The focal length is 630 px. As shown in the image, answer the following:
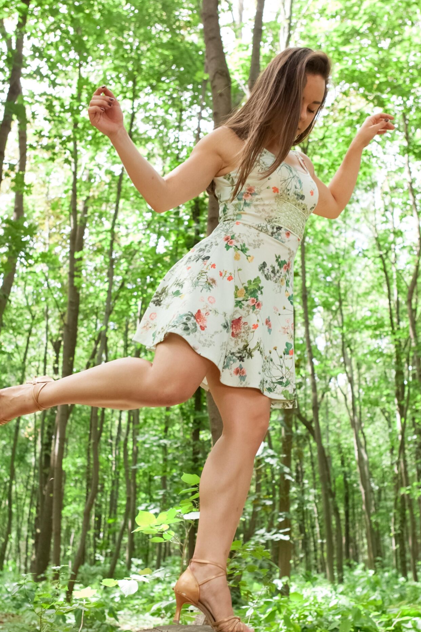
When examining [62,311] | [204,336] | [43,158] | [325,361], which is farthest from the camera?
[325,361]

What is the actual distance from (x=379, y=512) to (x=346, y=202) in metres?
22.9

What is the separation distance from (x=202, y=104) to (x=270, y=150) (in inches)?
269

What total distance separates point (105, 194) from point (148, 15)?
3521 mm

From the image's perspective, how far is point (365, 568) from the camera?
18.4 meters

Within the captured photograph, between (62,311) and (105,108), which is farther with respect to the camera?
(62,311)

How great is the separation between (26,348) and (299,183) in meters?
15.4

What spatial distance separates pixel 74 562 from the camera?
27.8ft

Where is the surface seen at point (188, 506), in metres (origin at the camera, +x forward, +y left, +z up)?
(2.93, 0.10, -0.89)

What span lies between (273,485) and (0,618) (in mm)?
3790

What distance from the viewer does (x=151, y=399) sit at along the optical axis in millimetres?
2190

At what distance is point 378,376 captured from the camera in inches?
833

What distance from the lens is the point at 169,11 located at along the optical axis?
991cm

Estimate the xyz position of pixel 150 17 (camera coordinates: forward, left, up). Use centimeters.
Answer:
(967, 90, 447)

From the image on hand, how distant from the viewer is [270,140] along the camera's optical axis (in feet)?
8.54

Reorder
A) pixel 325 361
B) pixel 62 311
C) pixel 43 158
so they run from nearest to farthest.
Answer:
pixel 43 158 < pixel 62 311 < pixel 325 361

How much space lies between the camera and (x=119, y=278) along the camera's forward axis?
14.8 meters

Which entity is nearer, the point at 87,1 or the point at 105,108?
the point at 105,108

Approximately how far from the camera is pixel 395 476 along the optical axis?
1798cm

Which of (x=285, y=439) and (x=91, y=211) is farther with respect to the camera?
(x=91, y=211)

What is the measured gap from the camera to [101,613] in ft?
9.47

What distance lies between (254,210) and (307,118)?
1.68 feet

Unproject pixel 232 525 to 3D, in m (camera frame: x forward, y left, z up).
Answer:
(2.35, -0.08, -0.78)
